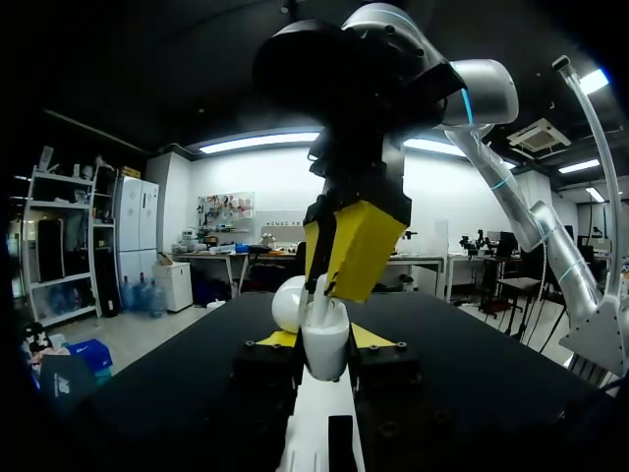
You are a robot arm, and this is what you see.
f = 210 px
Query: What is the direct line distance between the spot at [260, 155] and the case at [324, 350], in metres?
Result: My estimate is 3.689 metres.
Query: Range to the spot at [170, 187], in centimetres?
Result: 268.3 centimetres or so.
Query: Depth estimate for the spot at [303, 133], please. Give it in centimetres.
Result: 259.8 centimetres, roughly.
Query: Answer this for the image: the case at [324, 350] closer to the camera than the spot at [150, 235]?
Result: yes
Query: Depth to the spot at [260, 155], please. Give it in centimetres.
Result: Around 318.4 centimetres.
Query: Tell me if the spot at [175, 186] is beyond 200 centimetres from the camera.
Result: yes
